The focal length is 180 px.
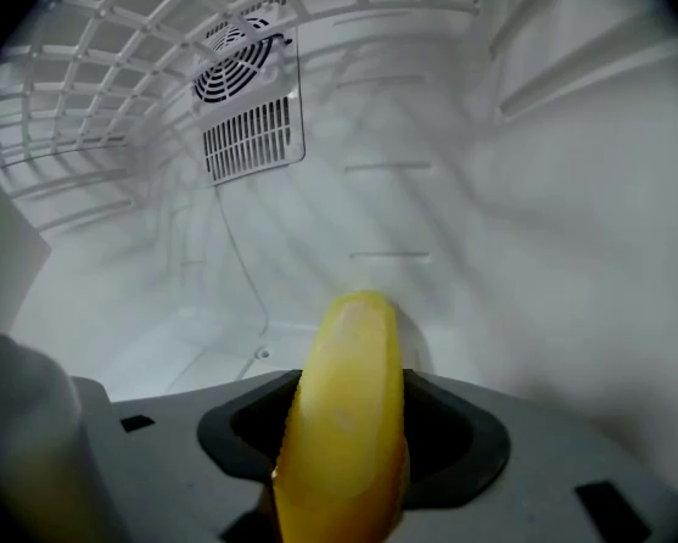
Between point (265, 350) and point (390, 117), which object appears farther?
point (265, 350)

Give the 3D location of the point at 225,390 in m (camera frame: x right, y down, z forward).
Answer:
(-0.048, 0.049, 0.063)

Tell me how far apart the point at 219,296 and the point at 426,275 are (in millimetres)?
209

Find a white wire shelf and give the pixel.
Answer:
(71, 101)

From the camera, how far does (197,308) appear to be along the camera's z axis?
207 mm

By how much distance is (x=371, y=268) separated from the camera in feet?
0.437

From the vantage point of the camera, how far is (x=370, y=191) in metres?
0.113

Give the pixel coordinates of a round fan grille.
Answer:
(231, 76)

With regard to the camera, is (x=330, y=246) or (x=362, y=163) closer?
(x=362, y=163)

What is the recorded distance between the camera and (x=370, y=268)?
0.133m

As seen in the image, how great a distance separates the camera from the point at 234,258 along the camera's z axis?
0.162m

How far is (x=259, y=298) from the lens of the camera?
0.568ft

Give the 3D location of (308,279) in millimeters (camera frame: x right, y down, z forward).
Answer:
(-25, 6, 151)

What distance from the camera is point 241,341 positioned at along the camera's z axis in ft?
0.550

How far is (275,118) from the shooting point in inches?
4.21

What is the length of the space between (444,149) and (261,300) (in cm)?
19.3

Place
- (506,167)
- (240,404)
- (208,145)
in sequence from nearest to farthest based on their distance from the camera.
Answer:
1. (240,404)
2. (506,167)
3. (208,145)

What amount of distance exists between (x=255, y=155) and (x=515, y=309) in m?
0.233

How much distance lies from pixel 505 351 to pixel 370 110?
0.663 ft
